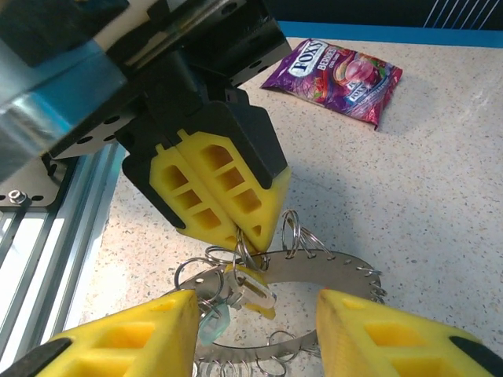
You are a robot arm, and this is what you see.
- To grab the purple candy bag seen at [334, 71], do I steer left or right?
(A) left
(B) right
- (B) right
- For the purple candy bag, give the up-or-down offset from the gripper's boresight in the wrist image.
(A) up 4 centimetres
(B) down 4 centimetres
- (A) up 4 centimetres
- How far is it, along the gripper's heading, from the fingertips to the purple candy bag?
(A) 37 centimetres
(B) 78 centimetres
- (A) 37 centimetres
